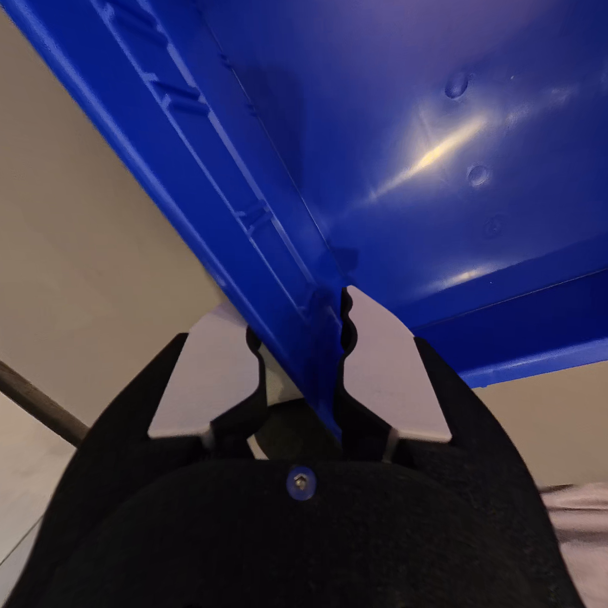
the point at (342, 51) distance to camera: 12.5 centimetres
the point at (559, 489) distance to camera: 30.7 centimetres
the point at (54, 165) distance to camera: 17.8 centimetres
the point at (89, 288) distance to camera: 23.0 centimetres
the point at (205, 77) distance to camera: 10.8 centimetres
